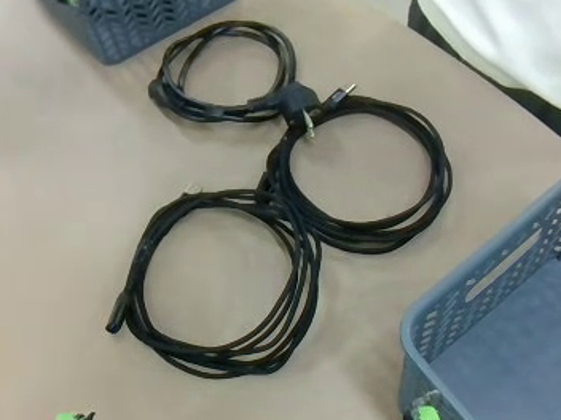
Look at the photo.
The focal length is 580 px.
Calculate the distance from point x=294, y=412 to point x=442, y=21. Report lengths in millimeters. -> 452
I need to know: is point x=332, y=326 over 270 millimeters from the camera? -> Yes.
Can you estimate how far point x=332, y=326 is from point x=541, y=59? Report lengths in millimeters. -> 351
